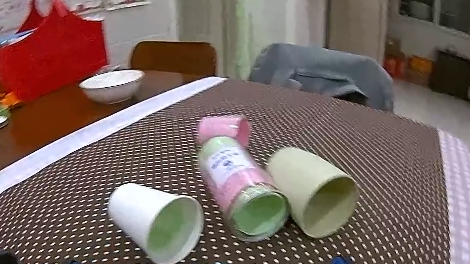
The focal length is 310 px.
From the camera's perspective, is 'to the left of the white paper cup at 165,223' a wrong description of where the pale green cup at 313,183 is?
=> Yes.
If the image were cropped to keep only x < width / 2, would the pale green cup at 313,183 be cut out?
=> Yes.
